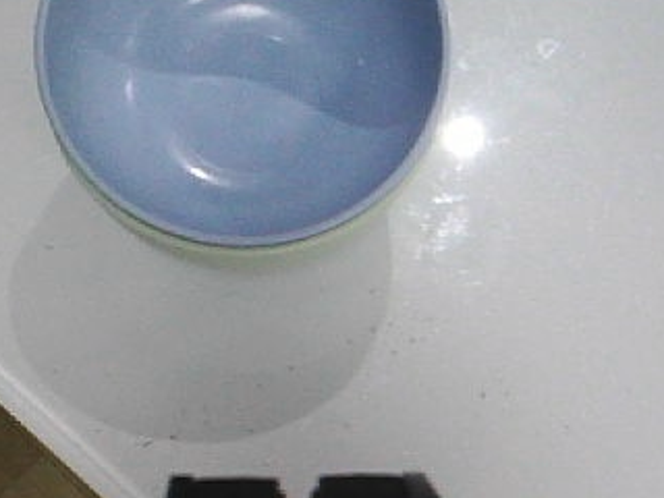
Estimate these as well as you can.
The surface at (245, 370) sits 36.9 centimetres from the camera.
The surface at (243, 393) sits 36.5 centimetres from the camera.
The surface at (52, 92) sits 33.2 centimetres from the camera.
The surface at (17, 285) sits 37.8 centimetres from the camera.
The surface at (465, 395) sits 36.9 centimetres from the camera.
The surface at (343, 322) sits 37.8 centimetres from the camera.
